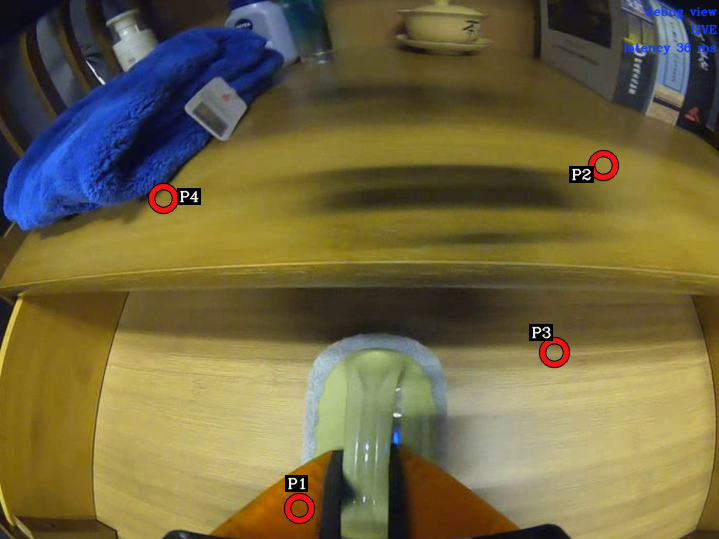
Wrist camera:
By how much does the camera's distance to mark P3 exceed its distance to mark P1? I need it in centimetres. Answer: 10.1 centimetres.
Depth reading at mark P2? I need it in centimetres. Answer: 11.8 centimetres.
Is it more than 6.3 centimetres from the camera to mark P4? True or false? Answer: True.
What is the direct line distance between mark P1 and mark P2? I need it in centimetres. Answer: 19.2 centimetres.
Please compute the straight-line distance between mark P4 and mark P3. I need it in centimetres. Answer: 23.6 centimetres.
